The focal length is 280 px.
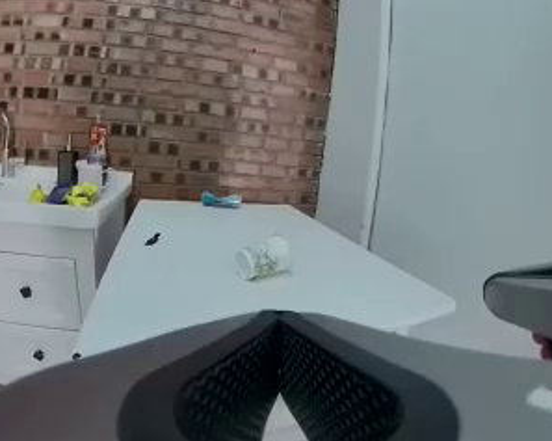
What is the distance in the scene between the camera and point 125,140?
3.293 ft

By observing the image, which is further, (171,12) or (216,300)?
(171,12)

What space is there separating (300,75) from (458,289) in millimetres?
1036

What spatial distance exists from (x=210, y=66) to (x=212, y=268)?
0.883 metres

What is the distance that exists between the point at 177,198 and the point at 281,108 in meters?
0.597

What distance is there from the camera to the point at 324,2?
3.522 ft

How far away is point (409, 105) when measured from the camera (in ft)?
2.552

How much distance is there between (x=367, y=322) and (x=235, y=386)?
0.370 meters

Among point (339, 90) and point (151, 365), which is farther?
point (339, 90)

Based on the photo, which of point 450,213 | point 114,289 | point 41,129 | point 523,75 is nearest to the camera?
point 114,289

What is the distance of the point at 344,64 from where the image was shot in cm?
108.4

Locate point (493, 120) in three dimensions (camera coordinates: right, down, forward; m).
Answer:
(0.520, -0.221, 0.537)

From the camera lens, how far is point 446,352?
0.077 meters

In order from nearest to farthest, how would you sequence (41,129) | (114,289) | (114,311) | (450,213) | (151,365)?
1. (151,365)
2. (114,311)
3. (114,289)
4. (450,213)
5. (41,129)

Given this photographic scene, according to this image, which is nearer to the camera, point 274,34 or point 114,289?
point 114,289

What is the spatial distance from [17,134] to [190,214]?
2.706 feet

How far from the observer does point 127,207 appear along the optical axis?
1.081 metres

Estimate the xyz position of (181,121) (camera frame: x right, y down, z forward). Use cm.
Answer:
(-38.7, -39.2, 105.1)

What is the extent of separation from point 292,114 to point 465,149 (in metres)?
0.765

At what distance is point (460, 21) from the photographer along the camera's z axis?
564 millimetres

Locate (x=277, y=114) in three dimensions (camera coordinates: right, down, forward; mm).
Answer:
(8, -465, 1167)

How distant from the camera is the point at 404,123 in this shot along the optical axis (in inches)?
31.90

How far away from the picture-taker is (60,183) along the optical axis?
2.863ft
